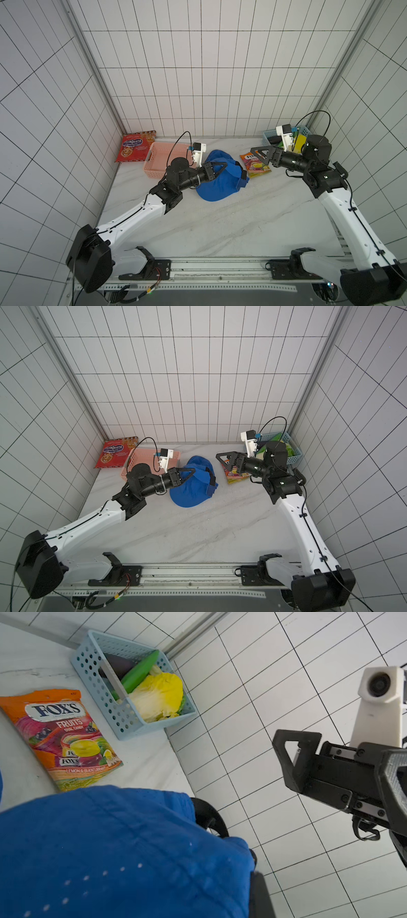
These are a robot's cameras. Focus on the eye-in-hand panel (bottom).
### Of the green cucumber at pixel column 140, row 671 and the orange candy bag at pixel column 64, row 734, which one is farther from the camera?
the green cucumber

### Compared to 5 cm, is the orange candy bag at pixel column 64, row 734 wider? Yes or no?
yes

